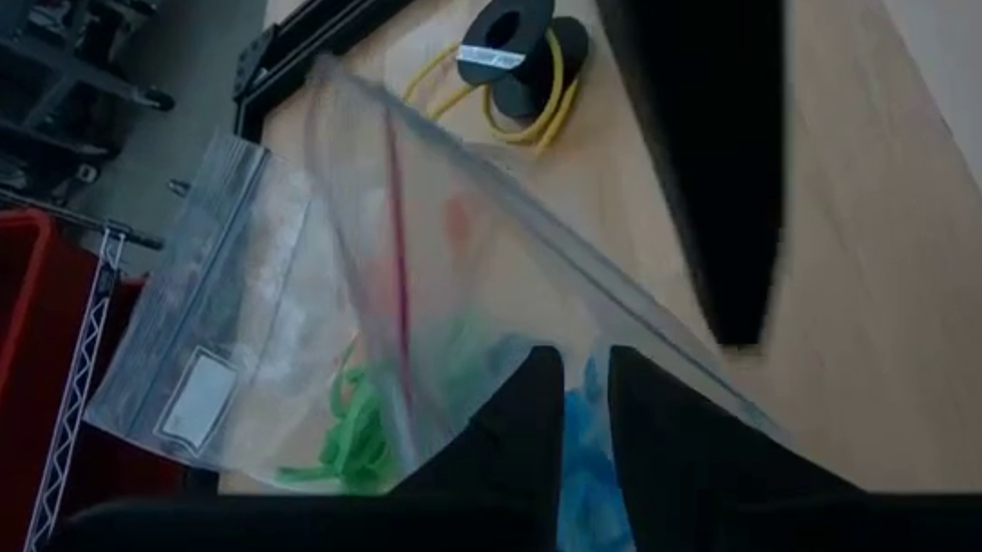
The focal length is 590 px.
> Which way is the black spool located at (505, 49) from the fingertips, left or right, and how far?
2.9 cm to the left.
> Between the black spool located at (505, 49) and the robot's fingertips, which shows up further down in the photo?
The robot's fingertips.
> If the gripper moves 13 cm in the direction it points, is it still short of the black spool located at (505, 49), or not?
yes
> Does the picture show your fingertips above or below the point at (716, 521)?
Above.
